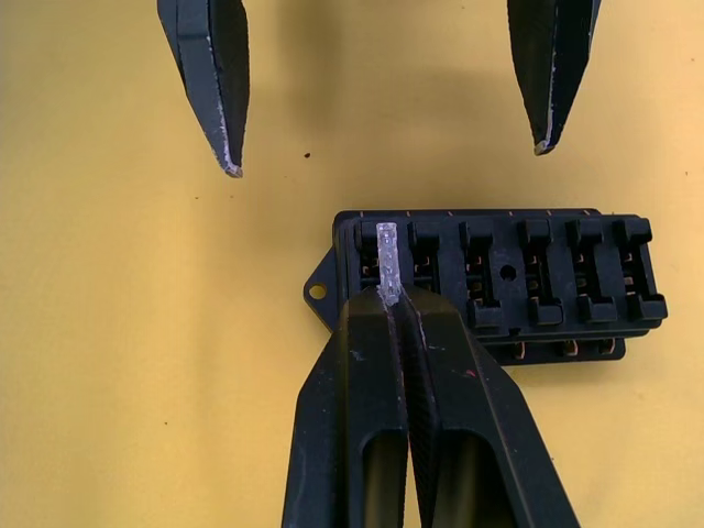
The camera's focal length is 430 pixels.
Query: What's the depth of the small pale grey fuse @ (387, 257) in this frame?
1. 22.0cm
2. 4.9cm
3. 10.4cm
Result: 3. 10.4cm
Query: What's the depth of the spot at pixel (132, 360) in this frame?
1. 12.8cm
2. 8.4cm
3. 19.5cm
4. 29.8cm
Result: 1. 12.8cm
Query: What's the depth of the spot at pixel (224, 327) in this frame?
1. 8.7cm
2. 13.2cm
Result: 2. 13.2cm
Query: What's the depth of the spot at pixel (90, 263) in this frame?
1. 13.2cm
2. 25.5cm
Result: 1. 13.2cm
Query: What's the depth of the spot at pixel (209, 129) in this frame?
1. 19.8cm
2. 5.4cm
3. 10.3cm
4. 2.8cm
Result: 3. 10.3cm
